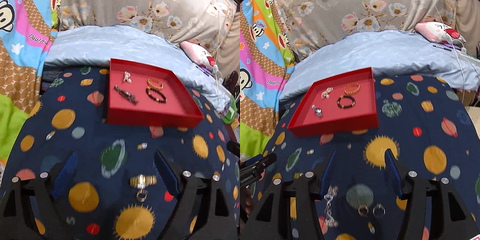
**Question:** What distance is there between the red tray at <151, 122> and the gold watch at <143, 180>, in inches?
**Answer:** 4.7

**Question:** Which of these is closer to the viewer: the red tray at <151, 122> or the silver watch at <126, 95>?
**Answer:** red tray

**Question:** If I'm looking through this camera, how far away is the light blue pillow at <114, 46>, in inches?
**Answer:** 18.5

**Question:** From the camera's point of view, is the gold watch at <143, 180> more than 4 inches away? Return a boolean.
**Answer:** True

